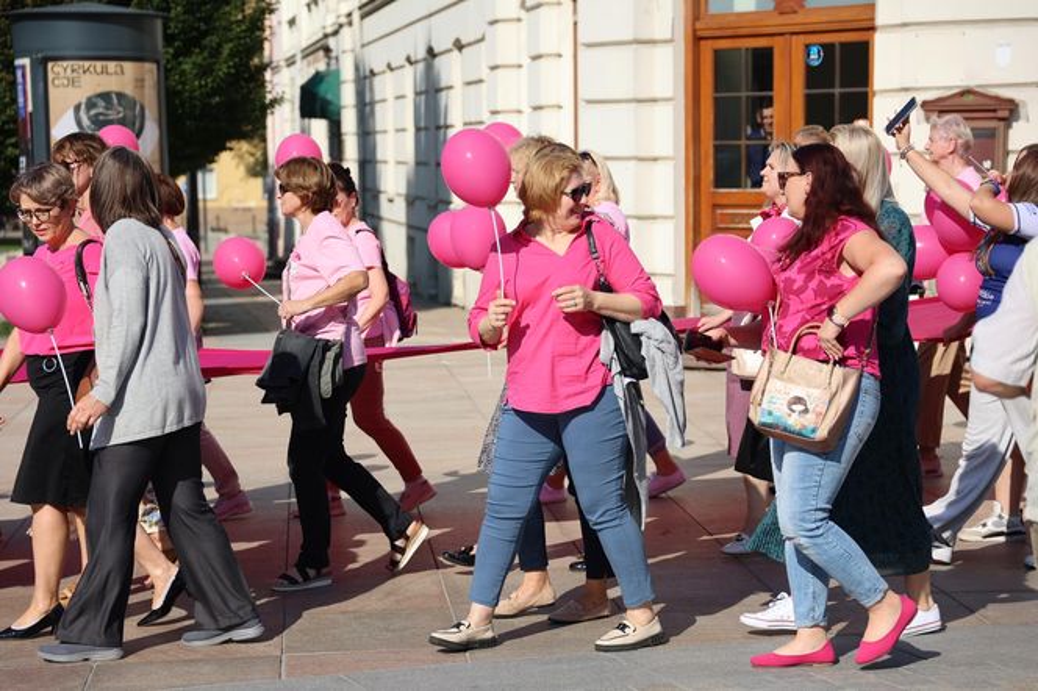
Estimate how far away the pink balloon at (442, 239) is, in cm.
720.7
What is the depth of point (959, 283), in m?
7.277
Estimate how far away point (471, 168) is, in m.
6.441
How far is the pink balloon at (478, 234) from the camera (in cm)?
661.3
